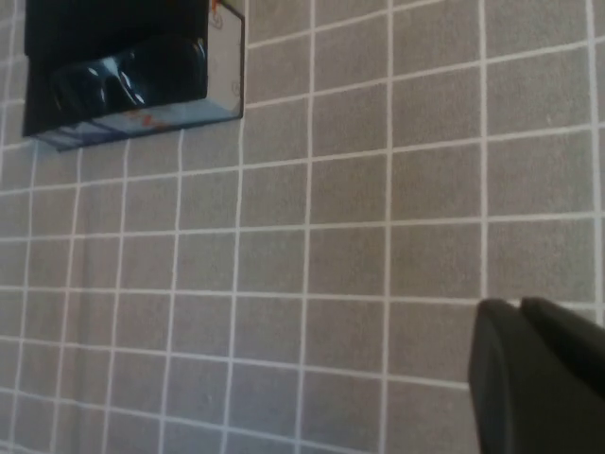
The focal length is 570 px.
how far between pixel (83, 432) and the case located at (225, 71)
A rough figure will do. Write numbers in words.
Twenty-six centimetres

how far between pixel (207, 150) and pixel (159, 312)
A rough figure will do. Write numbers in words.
Eleven centimetres

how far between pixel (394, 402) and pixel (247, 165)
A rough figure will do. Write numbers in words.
Sixteen centimetres

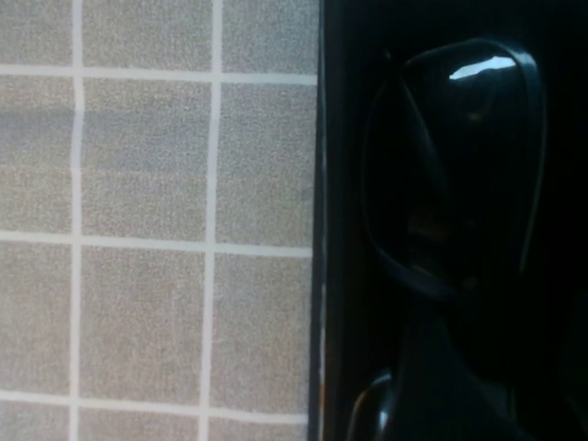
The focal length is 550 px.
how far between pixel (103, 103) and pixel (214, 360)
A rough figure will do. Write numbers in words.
Eight centimetres

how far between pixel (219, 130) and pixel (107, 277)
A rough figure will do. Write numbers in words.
Six centimetres

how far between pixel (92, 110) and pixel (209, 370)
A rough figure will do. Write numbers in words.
Eight centimetres

